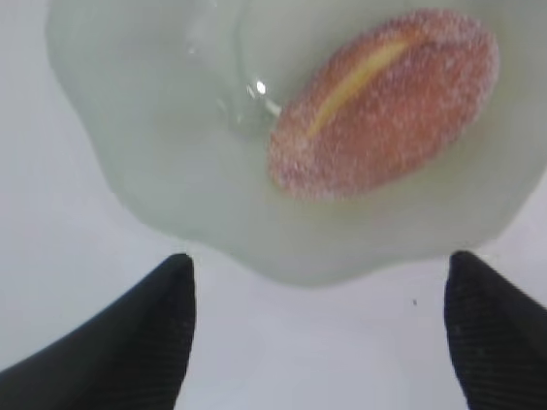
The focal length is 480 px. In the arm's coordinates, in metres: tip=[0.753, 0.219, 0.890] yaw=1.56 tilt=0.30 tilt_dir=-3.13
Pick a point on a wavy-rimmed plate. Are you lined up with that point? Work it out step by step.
Wavy-rimmed plate: pixel (145, 139)
Spot straight below the gripper: (318, 207)
Offset right in the image: about -0.087 m
Offset up in the image: about 0.034 m
Image right, in the arm's axes = (cos(yaw), sin(yaw)) = (cos(1.56), sin(1.56)) = (0.011, 1.000)
Image up, in the arm's axes = (-sin(yaw), cos(yaw)) = (-1.000, 0.011)
Move = offset right * image right + offset up * image up = -0.087 * (0.011, 1.000) + 0.034 * (-1.000, 0.011) = (-0.035, -0.087) m
Goal = tip + move = (0.753, 0.219) + (-0.035, -0.087) = (0.718, 0.132) m
Length of the move = sqrt((-0.035)^2 + (-0.087)^2) = 0.094 m
Lined up (within 0.02 m)? 0.094 >= 0.02, so no
